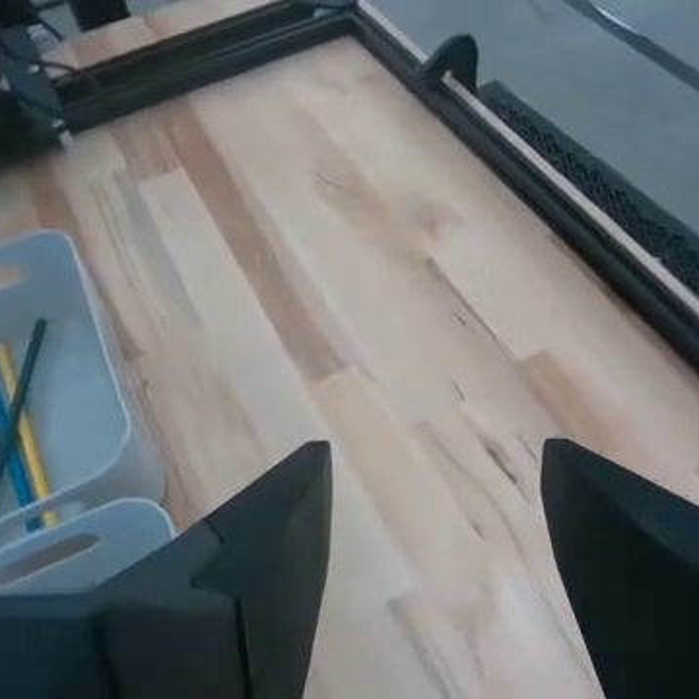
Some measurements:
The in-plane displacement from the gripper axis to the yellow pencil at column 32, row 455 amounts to 23.2 cm to the left and 14.6 cm down.
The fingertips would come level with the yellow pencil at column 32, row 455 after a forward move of 25.5 cm.
